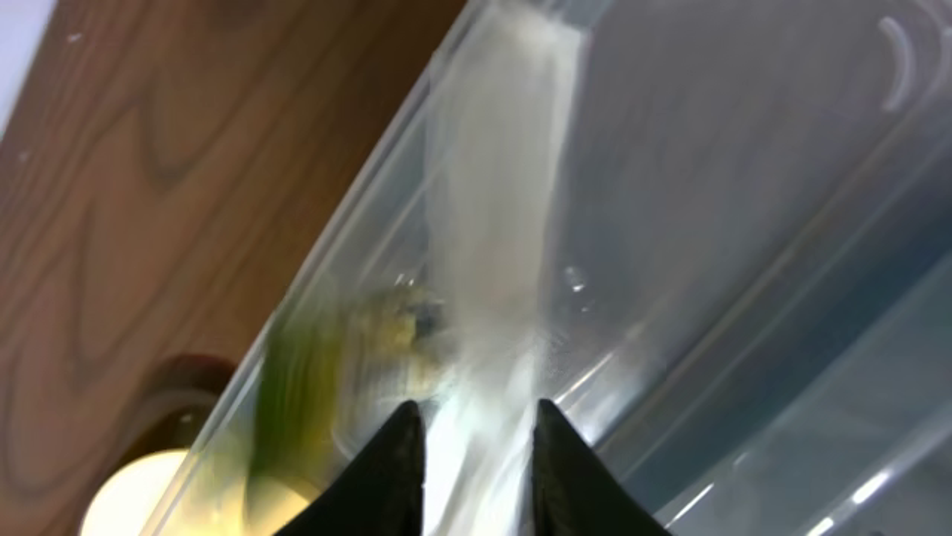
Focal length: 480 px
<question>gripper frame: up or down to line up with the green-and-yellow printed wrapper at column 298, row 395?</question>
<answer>Down.</answer>
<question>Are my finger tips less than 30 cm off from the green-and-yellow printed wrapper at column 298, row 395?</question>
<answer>Yes.</answer>
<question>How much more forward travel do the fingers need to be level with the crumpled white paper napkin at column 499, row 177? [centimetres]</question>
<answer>About 12.6 cm.</answer>
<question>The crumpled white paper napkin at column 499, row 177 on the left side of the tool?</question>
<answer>No.</answer>
